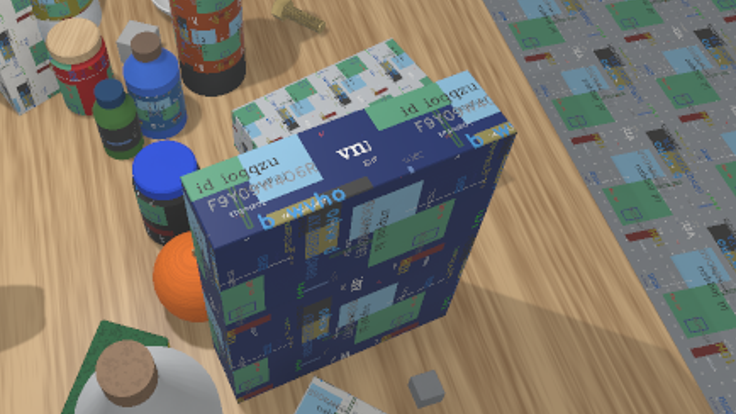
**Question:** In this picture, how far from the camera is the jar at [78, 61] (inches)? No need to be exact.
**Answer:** 31

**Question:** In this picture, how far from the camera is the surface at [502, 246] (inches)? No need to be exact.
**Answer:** 32

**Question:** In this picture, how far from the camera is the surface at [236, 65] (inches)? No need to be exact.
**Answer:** 34

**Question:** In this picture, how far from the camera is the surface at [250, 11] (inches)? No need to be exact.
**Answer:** 38

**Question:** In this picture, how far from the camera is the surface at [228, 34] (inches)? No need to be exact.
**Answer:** 32

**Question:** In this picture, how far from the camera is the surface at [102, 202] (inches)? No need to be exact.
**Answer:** 31

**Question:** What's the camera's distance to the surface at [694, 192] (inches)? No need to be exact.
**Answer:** 79

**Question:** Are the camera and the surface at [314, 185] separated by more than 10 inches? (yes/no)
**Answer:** yes

